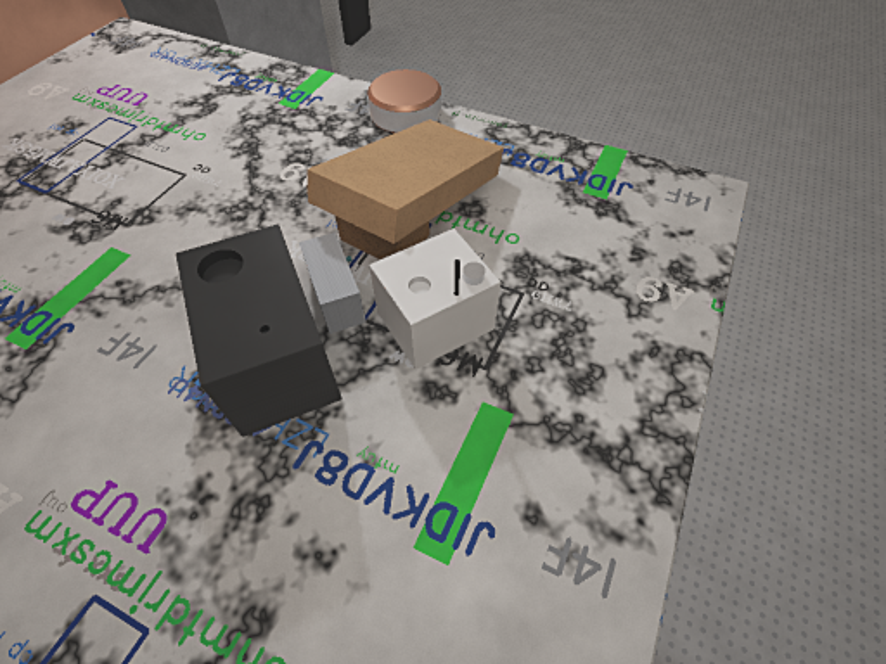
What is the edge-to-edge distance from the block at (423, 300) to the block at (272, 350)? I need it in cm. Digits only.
5.3

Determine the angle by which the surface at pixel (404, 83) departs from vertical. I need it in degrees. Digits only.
90

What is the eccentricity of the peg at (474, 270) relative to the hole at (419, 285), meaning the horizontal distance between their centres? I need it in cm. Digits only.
4.1

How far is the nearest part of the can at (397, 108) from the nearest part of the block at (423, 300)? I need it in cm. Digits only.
22.0

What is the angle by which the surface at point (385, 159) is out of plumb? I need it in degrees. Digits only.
74

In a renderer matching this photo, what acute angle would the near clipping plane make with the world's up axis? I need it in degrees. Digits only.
55

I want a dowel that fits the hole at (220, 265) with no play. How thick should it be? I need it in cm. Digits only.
3.2

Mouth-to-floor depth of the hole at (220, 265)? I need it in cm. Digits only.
1.0

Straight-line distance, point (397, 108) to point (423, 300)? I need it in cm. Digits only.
29.6

